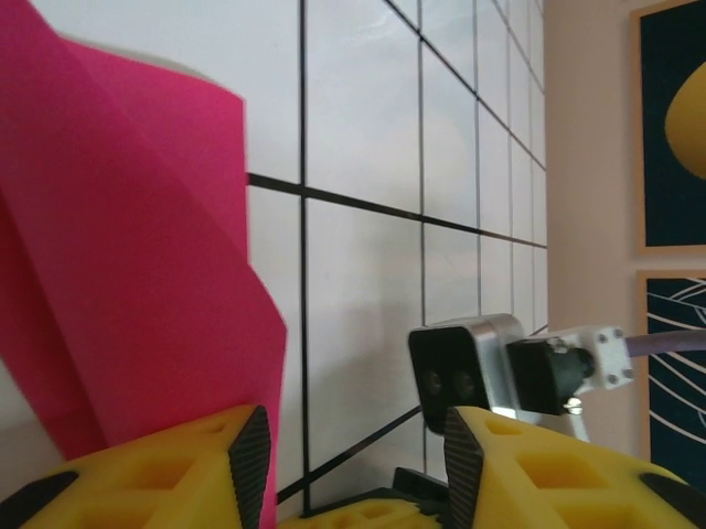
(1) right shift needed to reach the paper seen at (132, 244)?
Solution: No
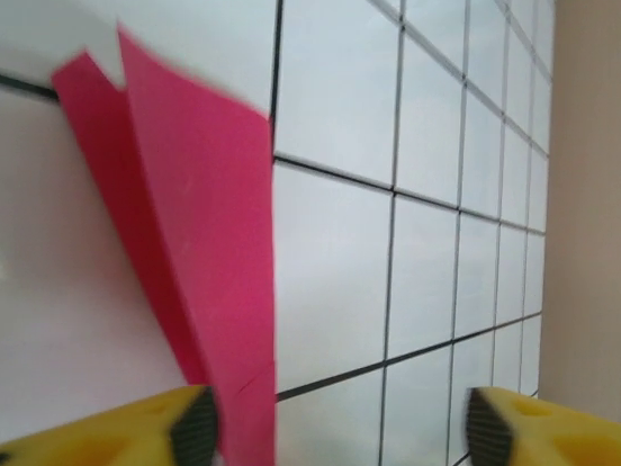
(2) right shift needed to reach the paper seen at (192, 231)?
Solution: No
